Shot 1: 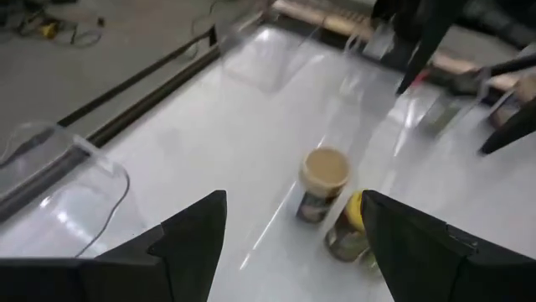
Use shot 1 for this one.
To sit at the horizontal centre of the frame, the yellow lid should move left.
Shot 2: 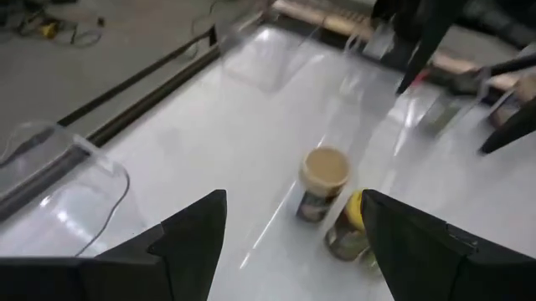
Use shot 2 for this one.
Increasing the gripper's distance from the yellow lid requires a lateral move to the left.
